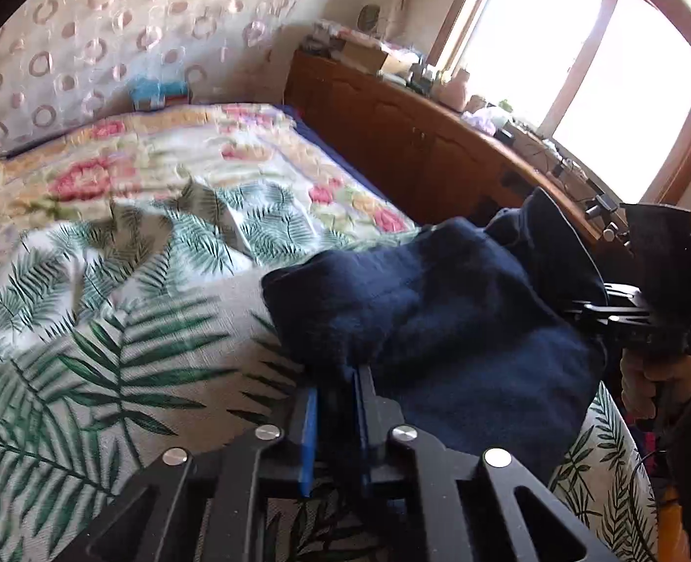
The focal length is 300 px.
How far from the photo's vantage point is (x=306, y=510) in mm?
96

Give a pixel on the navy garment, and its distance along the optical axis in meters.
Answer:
(443,325), 0.142 meters

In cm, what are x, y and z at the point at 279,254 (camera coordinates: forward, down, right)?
(52.3, -4.6, -11.5)

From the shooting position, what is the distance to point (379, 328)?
12.2cm

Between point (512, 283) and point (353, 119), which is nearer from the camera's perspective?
point (512, 283)

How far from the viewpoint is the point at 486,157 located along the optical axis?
1054 millimetres

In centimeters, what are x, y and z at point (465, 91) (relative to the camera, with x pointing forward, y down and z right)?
(120.6, -94.2, 59.2)

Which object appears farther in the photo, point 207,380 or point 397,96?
point 397,96

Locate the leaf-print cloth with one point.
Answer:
(114, 365)

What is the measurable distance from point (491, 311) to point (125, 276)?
1.588 feet

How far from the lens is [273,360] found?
5.42 inches

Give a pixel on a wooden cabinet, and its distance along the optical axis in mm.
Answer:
(418,133), 1225 mm

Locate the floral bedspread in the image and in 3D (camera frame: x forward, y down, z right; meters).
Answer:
(158, 153), at (0.675, -0.364, -0.513)

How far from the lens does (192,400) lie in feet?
0.364

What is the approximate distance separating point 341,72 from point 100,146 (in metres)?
1.269

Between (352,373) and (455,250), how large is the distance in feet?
0.319

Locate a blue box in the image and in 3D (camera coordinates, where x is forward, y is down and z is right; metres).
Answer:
[158,94], at (1.094, -0.956, -0.918)

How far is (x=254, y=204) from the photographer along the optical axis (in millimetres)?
624

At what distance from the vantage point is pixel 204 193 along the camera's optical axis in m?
0.552

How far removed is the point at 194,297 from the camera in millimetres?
145

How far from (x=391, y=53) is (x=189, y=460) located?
1681mm

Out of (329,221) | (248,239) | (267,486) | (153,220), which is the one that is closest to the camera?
(267,486)
